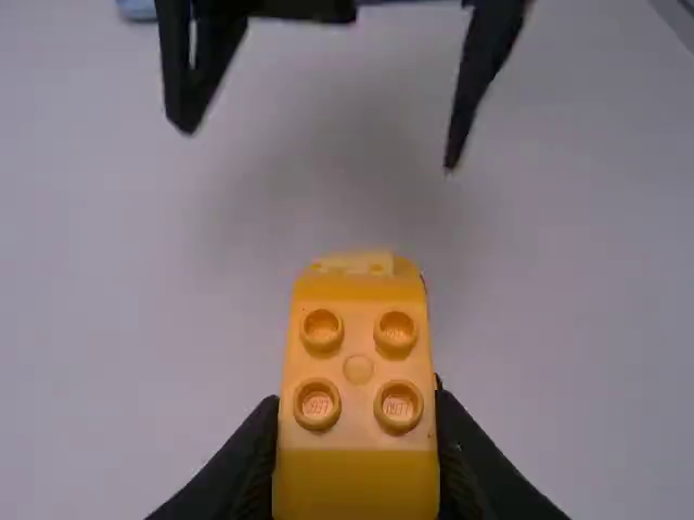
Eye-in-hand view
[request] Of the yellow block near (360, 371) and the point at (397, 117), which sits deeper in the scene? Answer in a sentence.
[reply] That would be the point at (397, 117).
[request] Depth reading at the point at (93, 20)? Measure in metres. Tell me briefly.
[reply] Looks like 0.417 meters.
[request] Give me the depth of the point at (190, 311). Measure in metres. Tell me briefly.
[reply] Roughly 0.217 meters from the viewpoint.
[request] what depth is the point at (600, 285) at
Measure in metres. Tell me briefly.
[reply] Maybe 0.213 meters.
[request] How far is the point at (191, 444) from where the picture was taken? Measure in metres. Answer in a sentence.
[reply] The point at (191, 444) sits about 0.179 meters away.
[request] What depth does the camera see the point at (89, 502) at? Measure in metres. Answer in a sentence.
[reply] It's roughly 0.169 meters from the lens.
